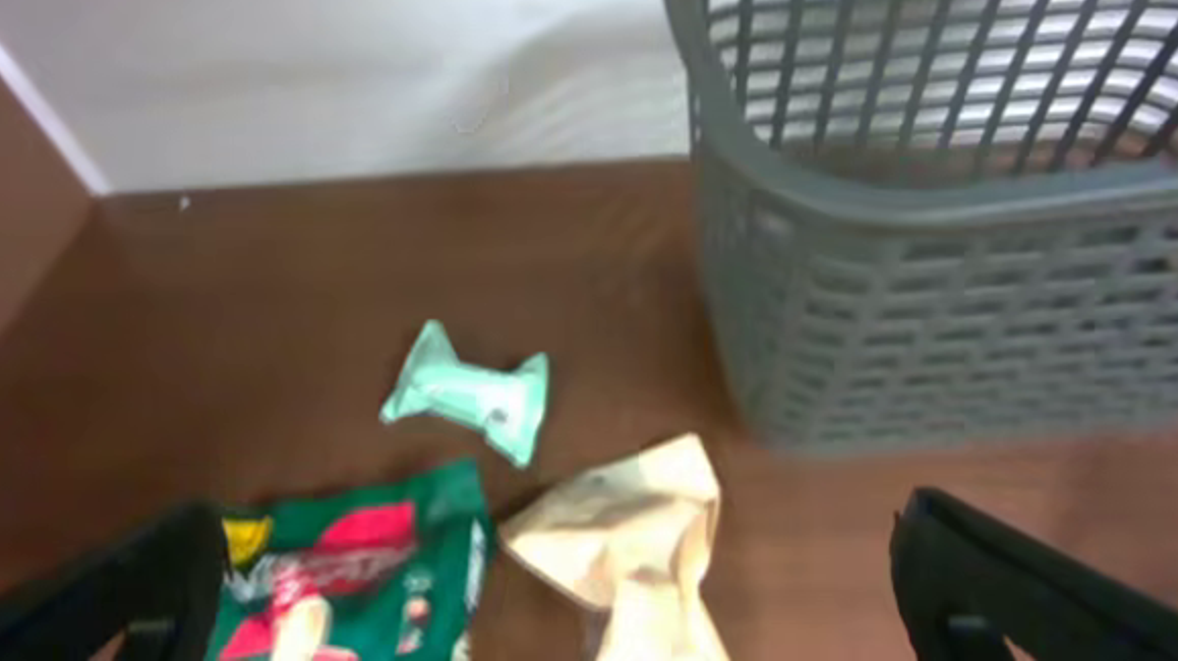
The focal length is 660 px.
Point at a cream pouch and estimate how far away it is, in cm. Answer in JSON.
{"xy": [633, 537], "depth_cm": 39.6}
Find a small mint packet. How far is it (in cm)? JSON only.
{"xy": [464, 395], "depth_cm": 48.3}
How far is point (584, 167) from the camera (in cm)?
72.1
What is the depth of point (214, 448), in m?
0.513
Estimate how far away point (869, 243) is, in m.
0.276
